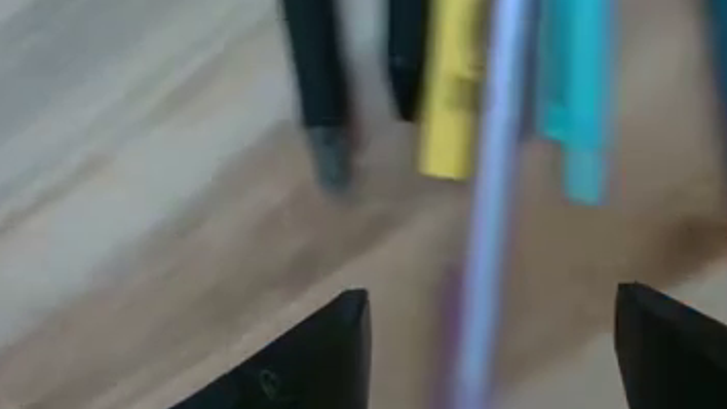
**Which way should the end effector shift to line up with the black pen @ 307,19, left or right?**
Left

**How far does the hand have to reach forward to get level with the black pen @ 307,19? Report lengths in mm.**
Approx. 46 mm

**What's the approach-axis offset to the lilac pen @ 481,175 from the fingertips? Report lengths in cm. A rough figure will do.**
Approx. 4 cm

